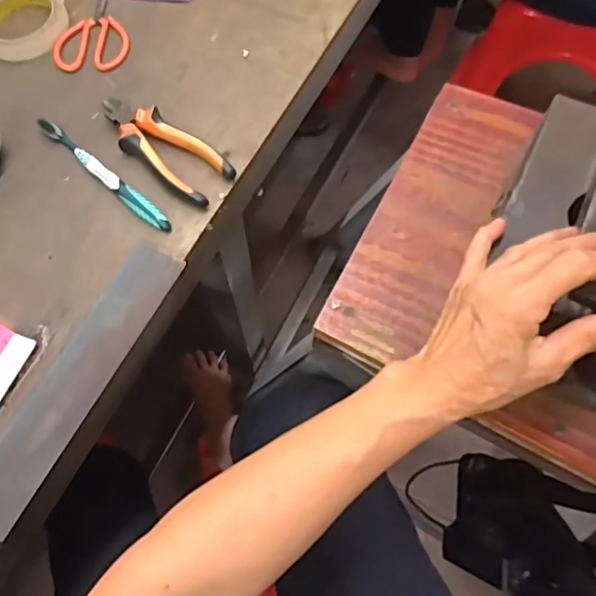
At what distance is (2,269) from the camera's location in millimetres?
451

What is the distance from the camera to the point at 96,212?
1.553ft

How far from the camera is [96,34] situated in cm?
54.1

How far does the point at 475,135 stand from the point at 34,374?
1.533 ft

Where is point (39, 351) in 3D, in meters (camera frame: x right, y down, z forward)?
(-0.216, 0.044, 0.429)

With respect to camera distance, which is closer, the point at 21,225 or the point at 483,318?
the point at 483,318

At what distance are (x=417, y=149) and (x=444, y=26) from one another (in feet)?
2.447

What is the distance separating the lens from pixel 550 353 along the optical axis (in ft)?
1.158

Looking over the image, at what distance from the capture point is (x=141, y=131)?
0.477 m

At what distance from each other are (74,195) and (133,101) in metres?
0.112

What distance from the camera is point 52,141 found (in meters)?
0.494

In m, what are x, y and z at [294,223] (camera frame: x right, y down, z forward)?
(-0.012, -0.158, 1.107)

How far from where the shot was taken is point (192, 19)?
553 mm

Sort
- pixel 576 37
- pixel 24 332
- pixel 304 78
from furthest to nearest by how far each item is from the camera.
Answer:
pixel 576 37 > pixel 304 78 > pixel 24 332

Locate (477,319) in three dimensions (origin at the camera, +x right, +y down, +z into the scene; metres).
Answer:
(0.107, 0.011, 0.355)

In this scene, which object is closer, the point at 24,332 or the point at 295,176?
the point at 24,332

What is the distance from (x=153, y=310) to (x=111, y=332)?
0.127 feet

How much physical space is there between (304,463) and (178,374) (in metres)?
0.689

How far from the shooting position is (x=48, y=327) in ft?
1.430

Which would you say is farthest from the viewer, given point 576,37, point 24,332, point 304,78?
point 576,37

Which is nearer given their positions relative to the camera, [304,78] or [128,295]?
[128,295]

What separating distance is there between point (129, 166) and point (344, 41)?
10.73 inches

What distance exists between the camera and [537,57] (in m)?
0.966
